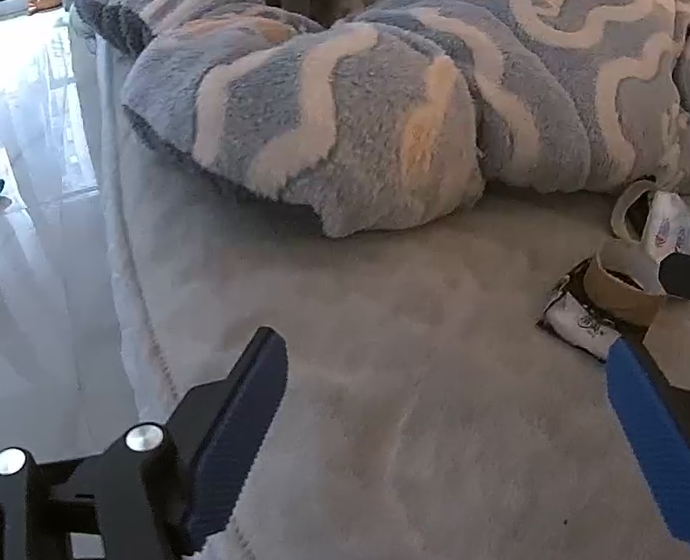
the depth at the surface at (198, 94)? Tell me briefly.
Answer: I'd say 232 millimetres.
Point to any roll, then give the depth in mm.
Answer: (625, 292), 240 millimetres
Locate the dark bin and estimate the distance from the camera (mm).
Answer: No dark bin in view, so I can't say.
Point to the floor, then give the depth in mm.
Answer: (41, 263), 795 millimetres
